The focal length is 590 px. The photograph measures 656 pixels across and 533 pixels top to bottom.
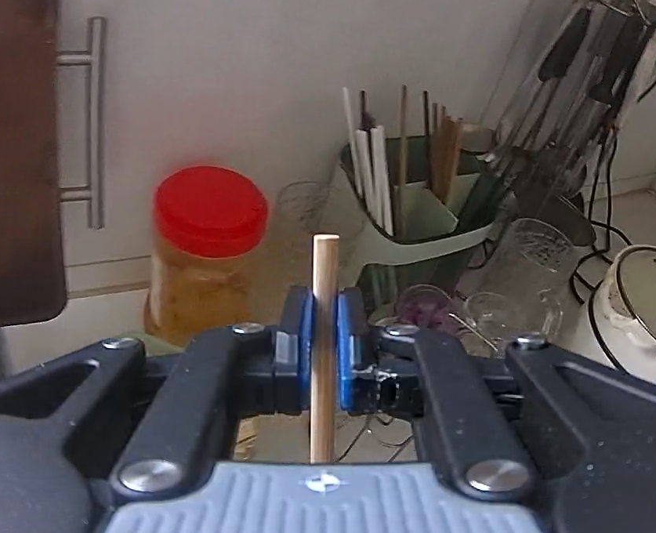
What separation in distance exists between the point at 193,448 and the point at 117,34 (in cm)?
36.9

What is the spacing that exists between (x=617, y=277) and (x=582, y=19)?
0.834 feet

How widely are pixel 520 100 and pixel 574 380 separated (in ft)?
1.773

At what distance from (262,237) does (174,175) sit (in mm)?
87

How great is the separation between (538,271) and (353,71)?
24.9cm

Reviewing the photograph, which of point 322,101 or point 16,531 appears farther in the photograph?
point 322,101

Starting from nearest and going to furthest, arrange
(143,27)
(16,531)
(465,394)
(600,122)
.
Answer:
(16,531), (465,394), (143,27), (600,122)

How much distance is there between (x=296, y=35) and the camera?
1.443 feet

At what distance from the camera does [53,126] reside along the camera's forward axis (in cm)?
34.1

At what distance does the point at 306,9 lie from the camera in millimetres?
427

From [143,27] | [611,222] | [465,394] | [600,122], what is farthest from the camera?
[611,222]

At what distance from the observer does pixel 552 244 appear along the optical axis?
0.552m

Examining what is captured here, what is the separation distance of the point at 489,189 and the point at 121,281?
0.384 meters

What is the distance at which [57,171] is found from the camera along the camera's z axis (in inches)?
14.05

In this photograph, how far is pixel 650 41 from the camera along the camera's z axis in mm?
480

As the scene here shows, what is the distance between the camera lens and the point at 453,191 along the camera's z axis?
56.3 cm

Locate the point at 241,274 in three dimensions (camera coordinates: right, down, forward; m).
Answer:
(-0.068, 0.007, 0.459)

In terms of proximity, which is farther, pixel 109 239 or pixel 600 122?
pixel 600 122

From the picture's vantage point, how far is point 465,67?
22.05 inches

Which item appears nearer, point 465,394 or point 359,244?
point 465,394

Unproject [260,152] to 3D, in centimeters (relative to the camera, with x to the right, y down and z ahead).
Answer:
(-5.9, -10.0, 50.8)

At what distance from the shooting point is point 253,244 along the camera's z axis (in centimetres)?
45.0

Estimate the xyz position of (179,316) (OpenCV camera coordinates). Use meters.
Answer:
(-0.121, 0.043, 0.471)
